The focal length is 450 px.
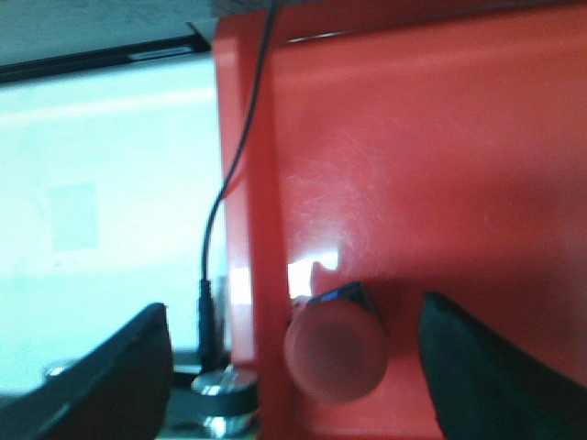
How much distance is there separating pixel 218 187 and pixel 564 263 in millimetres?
183

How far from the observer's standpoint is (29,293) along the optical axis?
0.278m

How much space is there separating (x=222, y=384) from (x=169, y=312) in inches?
3.43

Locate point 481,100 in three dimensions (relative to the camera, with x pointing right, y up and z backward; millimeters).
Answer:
(98, 56, -233)

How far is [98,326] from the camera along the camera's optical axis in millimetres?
268

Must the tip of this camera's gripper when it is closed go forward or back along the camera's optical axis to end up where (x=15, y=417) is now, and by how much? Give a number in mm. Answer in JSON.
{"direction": "back", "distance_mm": 49}

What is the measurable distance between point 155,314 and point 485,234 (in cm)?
18.1

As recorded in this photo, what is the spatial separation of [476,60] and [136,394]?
0.223m

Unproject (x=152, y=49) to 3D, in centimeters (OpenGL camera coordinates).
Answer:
(-8.1, 9.4, -26.8)

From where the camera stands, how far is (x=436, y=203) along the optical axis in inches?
9.26

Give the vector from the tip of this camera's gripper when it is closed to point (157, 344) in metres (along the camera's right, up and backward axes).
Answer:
(-0.033, 0.002, 0.015)

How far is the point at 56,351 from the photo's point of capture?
0.272 meters

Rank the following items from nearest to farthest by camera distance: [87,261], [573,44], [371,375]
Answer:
1. [371,375]
2. [573,44]
3. [87,261]

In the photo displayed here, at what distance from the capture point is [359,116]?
24.5cm

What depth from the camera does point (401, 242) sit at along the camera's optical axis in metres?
0.237

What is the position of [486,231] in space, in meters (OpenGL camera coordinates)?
(0.099, -0.011, -0.230)

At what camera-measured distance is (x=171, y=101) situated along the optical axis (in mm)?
268

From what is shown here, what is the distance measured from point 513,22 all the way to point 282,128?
0.423ft

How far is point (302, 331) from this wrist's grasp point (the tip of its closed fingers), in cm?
5.2

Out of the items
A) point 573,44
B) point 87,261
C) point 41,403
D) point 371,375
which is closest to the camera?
point 41,403

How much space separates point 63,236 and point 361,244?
0.179 m

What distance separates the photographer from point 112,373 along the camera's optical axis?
3.21 inches

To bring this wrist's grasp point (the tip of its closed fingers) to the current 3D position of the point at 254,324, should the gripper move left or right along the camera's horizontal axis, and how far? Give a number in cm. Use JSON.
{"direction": "left", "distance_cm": 2.1}

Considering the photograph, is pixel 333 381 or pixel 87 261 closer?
pixel 333 381

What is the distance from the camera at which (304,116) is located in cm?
25.1

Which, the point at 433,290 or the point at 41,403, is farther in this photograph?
the point at 433,290

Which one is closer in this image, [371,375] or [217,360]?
[371,375]
